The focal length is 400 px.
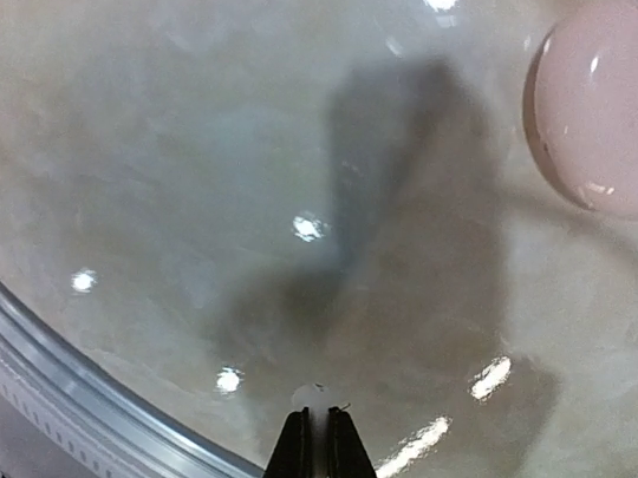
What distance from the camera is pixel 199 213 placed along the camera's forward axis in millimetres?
115

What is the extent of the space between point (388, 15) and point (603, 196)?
6.3cm

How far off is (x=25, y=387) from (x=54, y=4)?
232mm

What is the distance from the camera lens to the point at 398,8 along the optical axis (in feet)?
0.26

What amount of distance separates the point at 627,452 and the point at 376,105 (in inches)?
6.35

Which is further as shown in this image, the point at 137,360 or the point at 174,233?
the point at 137,360

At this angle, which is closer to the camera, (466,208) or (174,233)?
(466,208)

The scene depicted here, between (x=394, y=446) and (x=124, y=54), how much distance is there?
6.28 inches

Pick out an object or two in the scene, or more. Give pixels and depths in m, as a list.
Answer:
- small white earbud [312,398]: 0.098 m
- pale pink pebble-shaped case [619,105]: 0.065 m

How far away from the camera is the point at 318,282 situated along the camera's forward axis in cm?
11.4

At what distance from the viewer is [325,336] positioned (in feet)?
0.40

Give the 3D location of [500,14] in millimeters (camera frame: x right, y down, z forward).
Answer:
(41, -50, 74)

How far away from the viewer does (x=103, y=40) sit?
0.329 feet

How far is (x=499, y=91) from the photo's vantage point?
0.268 ft

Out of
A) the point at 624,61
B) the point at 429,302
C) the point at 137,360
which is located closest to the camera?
the point at 624,61

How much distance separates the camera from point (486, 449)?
0.12m

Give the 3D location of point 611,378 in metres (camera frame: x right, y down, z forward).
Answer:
(0.095, 0.046, 0.102)

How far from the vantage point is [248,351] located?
13.1 centimetres
